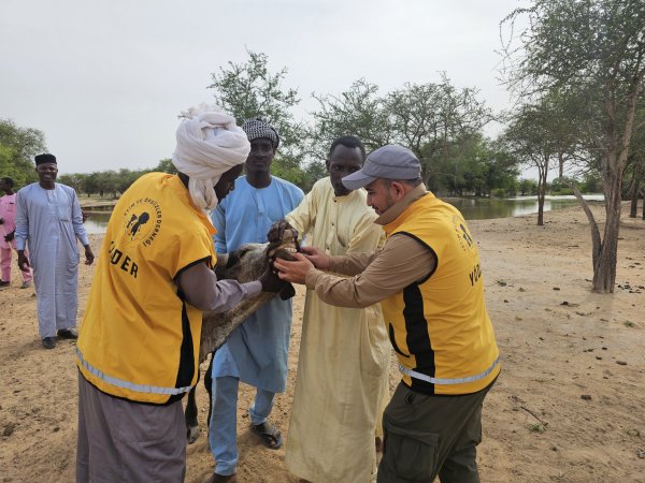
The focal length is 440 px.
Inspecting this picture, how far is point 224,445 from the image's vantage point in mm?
2676

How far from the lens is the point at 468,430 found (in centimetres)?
205

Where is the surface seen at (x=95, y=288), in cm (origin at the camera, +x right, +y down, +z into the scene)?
(-92, 19, 176)

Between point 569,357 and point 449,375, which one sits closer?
point 449,375

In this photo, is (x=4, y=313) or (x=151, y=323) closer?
(x=151, y=323)

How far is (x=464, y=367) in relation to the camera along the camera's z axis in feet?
6.17

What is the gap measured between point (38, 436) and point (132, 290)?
8.37ft

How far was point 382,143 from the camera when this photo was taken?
76.3 ft

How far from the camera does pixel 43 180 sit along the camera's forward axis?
510cm

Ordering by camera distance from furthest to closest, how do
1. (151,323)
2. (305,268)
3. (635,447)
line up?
(635,447), (305,268), (151,323)

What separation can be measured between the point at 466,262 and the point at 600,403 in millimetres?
2920

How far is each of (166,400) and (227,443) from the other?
3.92 feet

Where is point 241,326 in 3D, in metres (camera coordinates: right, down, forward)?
(-0.52, 0.55, 2.82)

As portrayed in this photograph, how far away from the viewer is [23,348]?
5047 mm

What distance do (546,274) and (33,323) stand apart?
30.8ft

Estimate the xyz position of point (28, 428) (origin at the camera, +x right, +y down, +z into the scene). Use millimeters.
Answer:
(-2270, 1449, 3373)

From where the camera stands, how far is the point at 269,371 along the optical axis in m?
2.86

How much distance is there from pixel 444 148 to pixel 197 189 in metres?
23.0

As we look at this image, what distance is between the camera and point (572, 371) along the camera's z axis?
14.5 feet

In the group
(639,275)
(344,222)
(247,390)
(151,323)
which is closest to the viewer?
(151,323)

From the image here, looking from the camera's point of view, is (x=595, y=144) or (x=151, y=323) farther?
(x=595, y=144)

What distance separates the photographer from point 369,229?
259 centimetres

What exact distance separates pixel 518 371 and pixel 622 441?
1.25 meters
